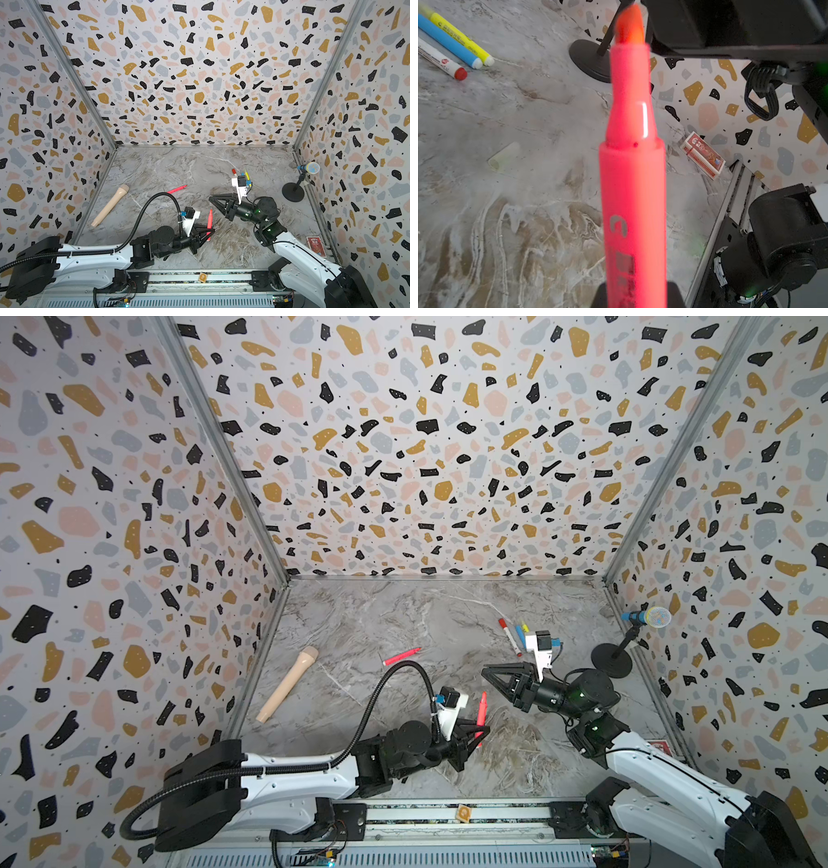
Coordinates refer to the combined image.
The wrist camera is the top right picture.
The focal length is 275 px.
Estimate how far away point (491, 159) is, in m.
0.303
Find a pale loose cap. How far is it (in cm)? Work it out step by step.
Location: (502, 156)
Edges: (492, 167), (519, 144)
Span in pixels = √((519 − 492)² + (167 − 144)²) = 35 px
Actual span ≈ 3.9 cm
Depth = focal length × actual span ÷ span in pixels = 275 × 3.9 ÷ 35 = 30.6 cm
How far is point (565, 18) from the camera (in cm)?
63.4
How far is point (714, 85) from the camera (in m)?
0.628
